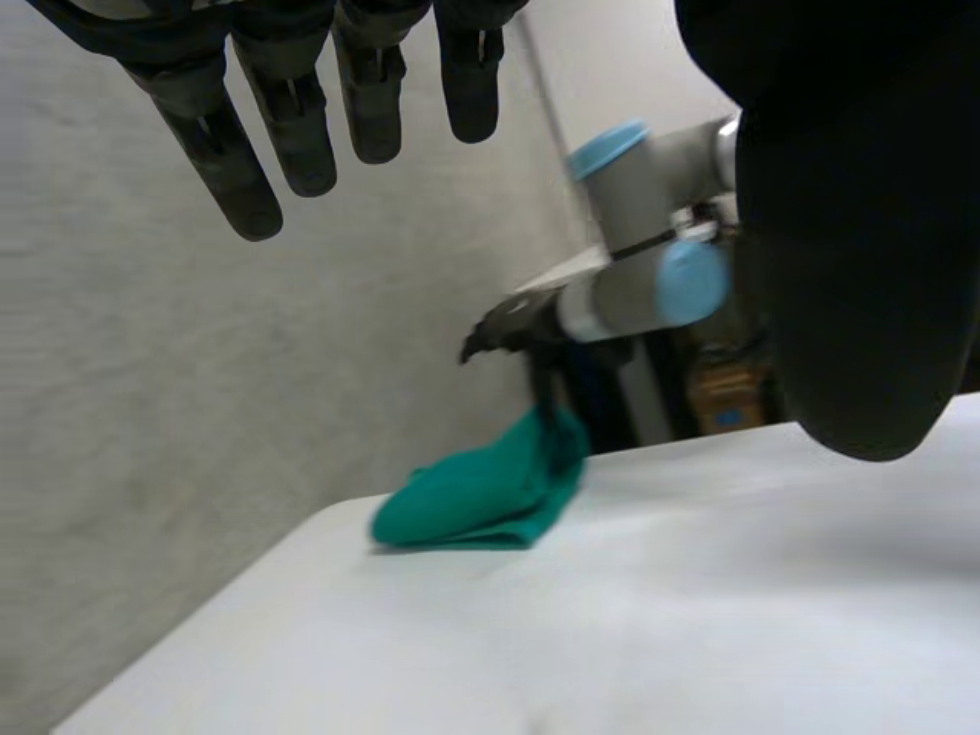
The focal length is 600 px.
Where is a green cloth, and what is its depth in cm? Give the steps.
Pixel: (483, 490)
Edges: (424, 548), (578, 417)
Span in the image = √((578 - 424)² + (548 - 417)²) = 202 px
True span ≈ 22.4 cm
Distance from the camera = focal length × true span / span in the image = 600 × 22.4 / 202 = 66.5 cm
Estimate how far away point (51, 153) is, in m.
0.68
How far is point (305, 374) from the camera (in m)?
0.97
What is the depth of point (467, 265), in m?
1.58
